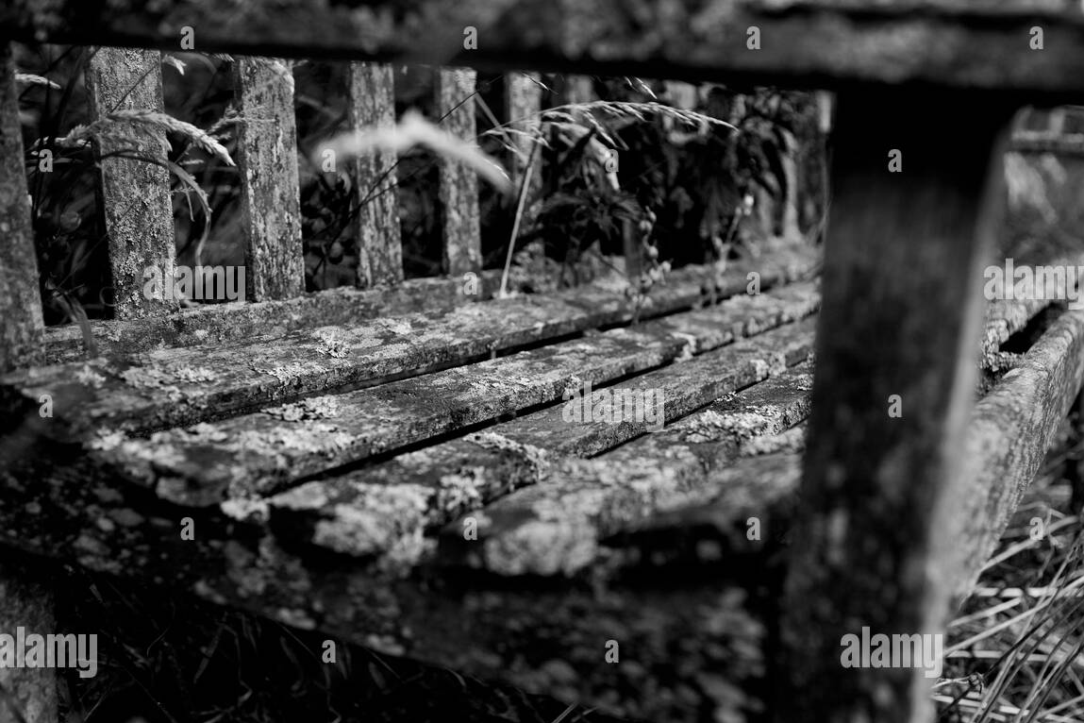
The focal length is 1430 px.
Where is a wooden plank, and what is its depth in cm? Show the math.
Location: (331, 355)
Edge pixels: (0, 411), (809, 257)
Span in pixels = √((809 − 0)² + (411 − 257)²) = 824 px
True span ≈ 74.6 cm
Depth = focal length × true span / span in pixels = 1430 × 74.6 / 824 = 129.5 cm
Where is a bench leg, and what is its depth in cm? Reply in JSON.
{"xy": [884, 445], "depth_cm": 89.5}
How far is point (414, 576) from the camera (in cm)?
103.4
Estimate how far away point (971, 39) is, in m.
0.832
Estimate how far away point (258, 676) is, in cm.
157.4
